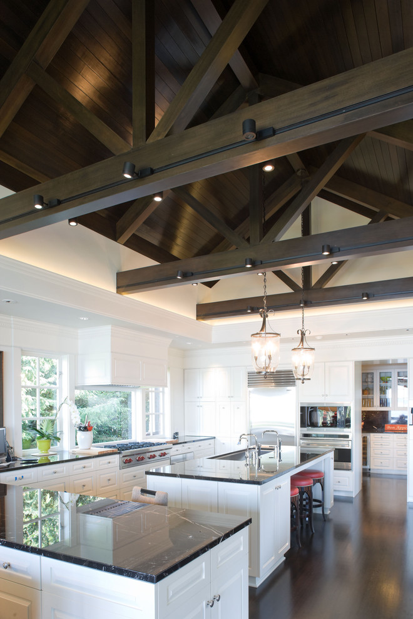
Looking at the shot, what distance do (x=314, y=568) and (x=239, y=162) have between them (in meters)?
3.85

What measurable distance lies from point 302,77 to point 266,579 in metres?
4.94

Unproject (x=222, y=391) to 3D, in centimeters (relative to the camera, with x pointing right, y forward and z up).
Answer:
(30, 873, -155)

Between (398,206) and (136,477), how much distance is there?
4975mm

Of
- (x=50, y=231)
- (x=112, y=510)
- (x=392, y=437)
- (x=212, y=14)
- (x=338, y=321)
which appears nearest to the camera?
(x=112, y=510)

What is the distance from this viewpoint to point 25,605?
7.45 ft

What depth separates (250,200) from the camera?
204 inches

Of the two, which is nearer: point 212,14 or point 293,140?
point 293,140

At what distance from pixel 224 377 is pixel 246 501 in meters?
4.73

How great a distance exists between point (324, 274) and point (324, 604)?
4.46m

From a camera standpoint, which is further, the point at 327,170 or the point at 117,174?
the point at 327,170

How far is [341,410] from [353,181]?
372 cm

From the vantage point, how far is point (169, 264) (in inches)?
214

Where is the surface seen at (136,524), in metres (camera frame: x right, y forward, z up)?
(-0.39, 2.54, -1.18)

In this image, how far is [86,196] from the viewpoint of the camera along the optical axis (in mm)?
3119

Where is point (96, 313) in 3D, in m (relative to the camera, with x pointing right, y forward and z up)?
(-1.29, 5.47, -0.05)

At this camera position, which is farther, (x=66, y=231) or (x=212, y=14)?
(x=66, y=231)

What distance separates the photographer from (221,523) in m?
2.61

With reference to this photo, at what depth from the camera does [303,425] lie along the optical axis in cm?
803

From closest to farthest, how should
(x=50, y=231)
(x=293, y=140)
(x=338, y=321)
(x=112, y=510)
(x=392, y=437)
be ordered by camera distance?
(x=293, y=140), (x=112, y=510), (x=50, y=231), (x=338, y=321), (x=392, y=437)

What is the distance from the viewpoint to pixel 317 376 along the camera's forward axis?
797cm

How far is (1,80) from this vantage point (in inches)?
149

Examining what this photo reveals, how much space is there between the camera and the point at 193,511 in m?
2.88
